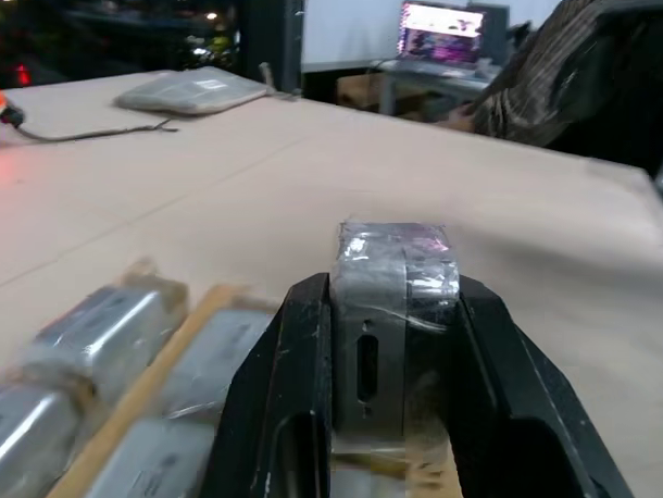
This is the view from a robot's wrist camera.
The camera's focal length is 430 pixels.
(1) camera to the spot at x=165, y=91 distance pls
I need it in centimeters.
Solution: ~52.7 cm
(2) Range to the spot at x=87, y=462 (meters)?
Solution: ~0.105 m
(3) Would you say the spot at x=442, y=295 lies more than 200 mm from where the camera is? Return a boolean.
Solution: False
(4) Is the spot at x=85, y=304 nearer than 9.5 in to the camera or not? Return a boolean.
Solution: True
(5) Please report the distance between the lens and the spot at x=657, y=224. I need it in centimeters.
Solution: ~38.6 cm
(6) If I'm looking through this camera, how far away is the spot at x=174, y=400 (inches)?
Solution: ~4.5 in
